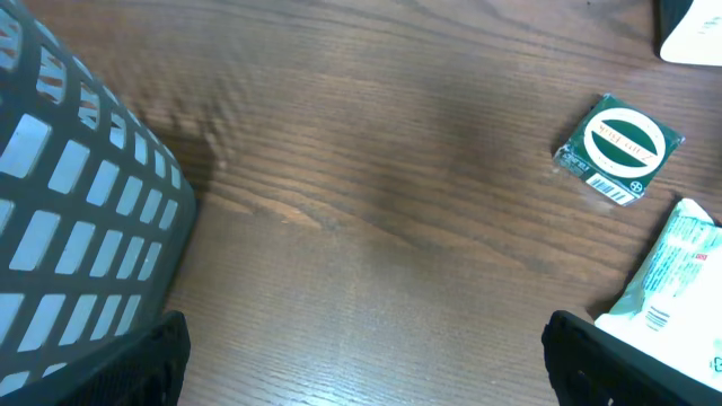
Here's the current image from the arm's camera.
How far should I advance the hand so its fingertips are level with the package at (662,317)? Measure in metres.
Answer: 0.128 metres
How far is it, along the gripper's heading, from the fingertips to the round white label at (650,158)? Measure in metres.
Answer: 0.185 metres
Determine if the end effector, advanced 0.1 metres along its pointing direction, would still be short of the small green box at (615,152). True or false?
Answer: true
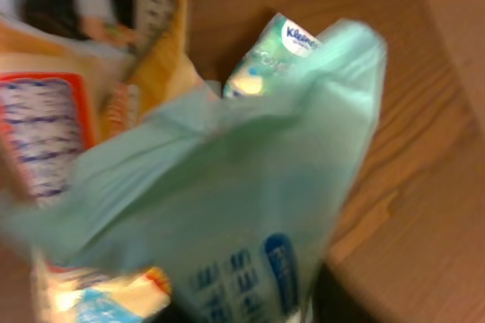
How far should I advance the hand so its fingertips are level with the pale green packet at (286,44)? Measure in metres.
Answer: 0.153 metres
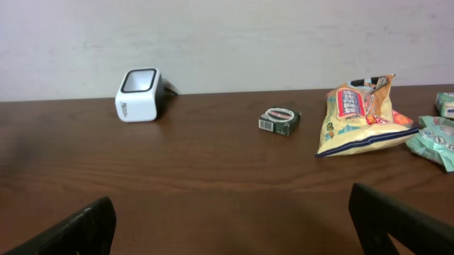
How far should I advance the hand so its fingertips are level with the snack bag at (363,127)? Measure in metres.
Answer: 0.245 metres
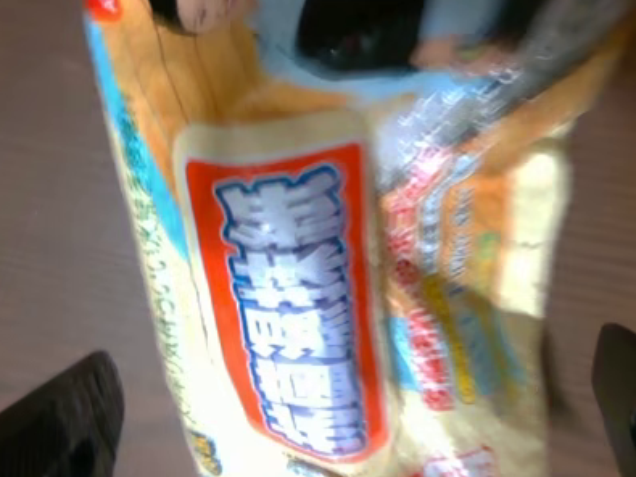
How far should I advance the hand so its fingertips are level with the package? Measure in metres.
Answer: 0.033 metres
